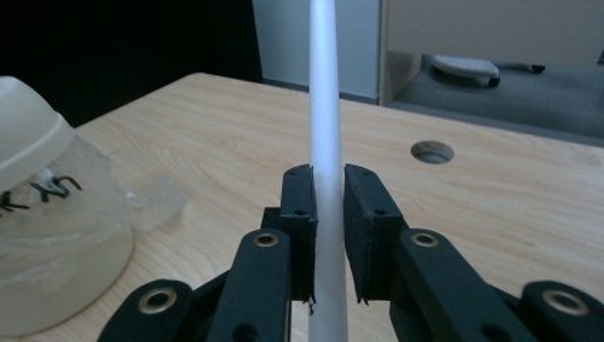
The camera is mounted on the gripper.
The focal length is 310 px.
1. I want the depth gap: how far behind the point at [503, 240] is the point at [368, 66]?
126.0 cm
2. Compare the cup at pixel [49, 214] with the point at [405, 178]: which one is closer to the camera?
The cup at pixel [49, 214]
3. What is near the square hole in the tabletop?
The hole in the tabletop is round, not square.
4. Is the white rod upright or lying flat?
The white rod is upright.
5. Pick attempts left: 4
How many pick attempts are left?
4 pick attempts
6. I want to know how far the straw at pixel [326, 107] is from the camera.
10.3 cm
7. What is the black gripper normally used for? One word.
Grasping
